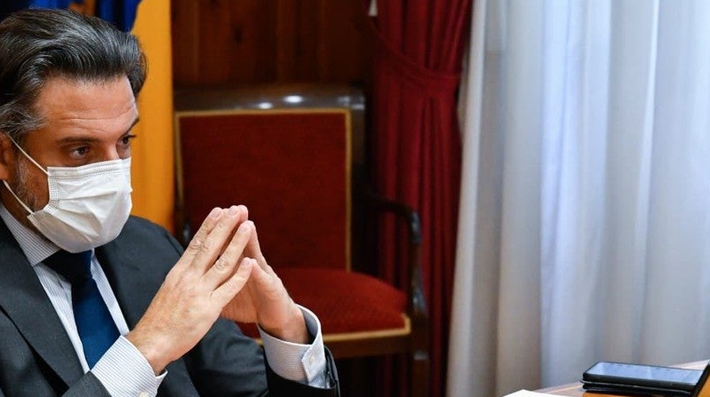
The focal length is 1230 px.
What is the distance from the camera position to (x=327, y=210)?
3669mm

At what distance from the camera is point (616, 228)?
3.23 m

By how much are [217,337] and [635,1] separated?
1.60m

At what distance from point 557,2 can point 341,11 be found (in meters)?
0.99

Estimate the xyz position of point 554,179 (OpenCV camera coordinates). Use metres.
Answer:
(0.55, -0.05, 3.44)

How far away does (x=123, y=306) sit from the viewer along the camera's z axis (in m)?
1.85

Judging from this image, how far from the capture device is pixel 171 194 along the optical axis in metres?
3.56

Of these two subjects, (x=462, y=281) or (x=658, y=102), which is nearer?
(x=658, y=102)

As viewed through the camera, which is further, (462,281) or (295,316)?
(462,281)

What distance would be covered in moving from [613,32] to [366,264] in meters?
1.20

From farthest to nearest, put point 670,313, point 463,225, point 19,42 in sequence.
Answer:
point 463,225 → point 670,313 → point 19,42

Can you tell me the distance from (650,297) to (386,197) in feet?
3.18

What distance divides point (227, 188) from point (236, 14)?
737 millimetres

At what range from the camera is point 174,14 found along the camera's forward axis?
3.97 meters

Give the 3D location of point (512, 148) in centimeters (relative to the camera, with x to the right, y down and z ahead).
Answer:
(44, -14, 347)

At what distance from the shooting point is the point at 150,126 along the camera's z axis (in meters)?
3.45

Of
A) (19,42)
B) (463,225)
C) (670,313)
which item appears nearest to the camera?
(19,42)

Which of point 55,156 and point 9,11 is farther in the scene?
point 9,11

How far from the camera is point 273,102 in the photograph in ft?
12.1

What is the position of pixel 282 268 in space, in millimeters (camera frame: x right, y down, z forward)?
(-213, 205, 3593)

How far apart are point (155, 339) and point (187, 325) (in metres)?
0.05

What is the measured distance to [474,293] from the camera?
12.0 ft

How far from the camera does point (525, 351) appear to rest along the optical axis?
3.52 meters
